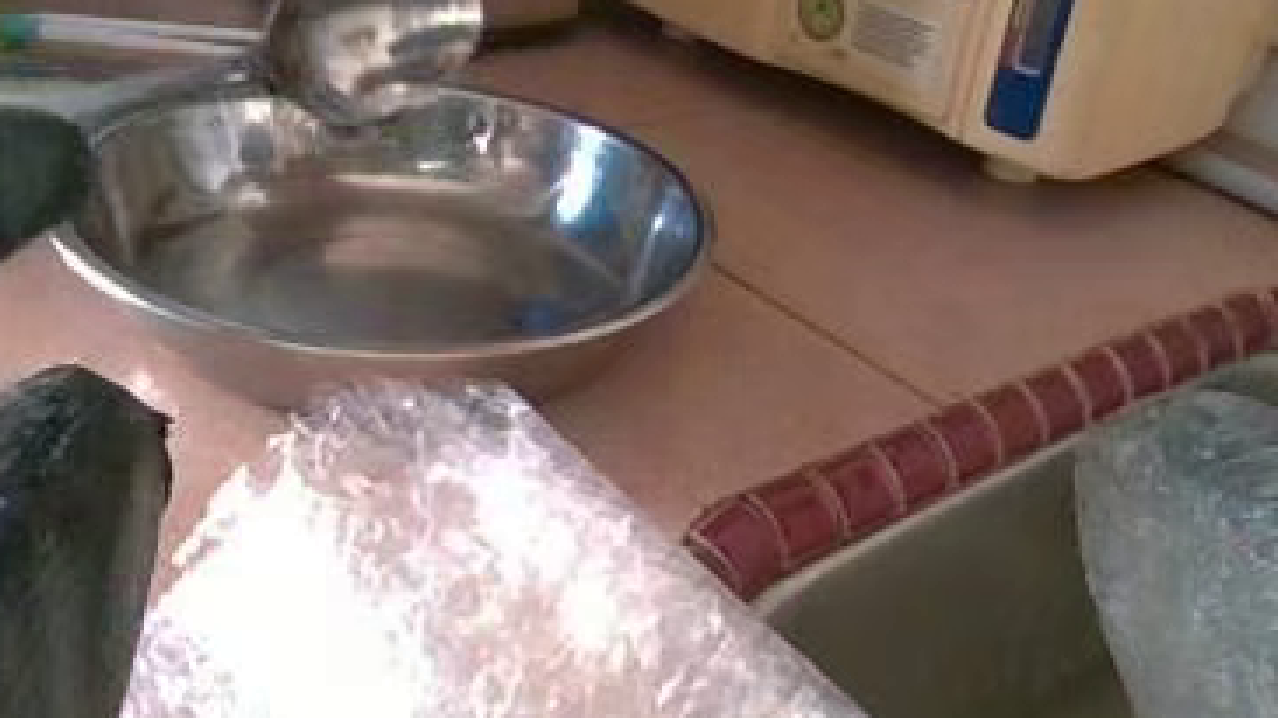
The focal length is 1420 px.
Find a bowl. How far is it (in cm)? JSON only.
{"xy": [484, 232], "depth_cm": 38.8}
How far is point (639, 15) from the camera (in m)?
0.597
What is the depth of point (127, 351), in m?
0.336
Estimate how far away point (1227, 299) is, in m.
0.426
